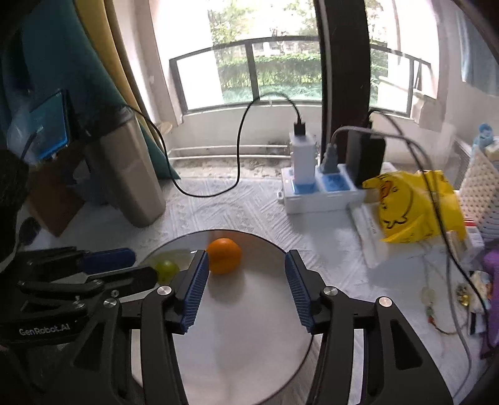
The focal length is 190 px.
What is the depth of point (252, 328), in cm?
13.6
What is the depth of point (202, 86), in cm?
156.9
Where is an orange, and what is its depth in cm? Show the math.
Pixel: (224, 255)
Edge pixels: (221, 237), (228, 273)
Span in the image = √((228 − 221)² + (273 − 237)²) = 37 px
Actual span ≈ 3.5 cm
Distance from the camera = focal length × actual span ÷ span in the image = 190 × 3.5 ÷ 37 = 18.0 cm
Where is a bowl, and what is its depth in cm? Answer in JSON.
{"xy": [265, 343], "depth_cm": 12.4}
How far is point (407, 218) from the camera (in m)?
0.14
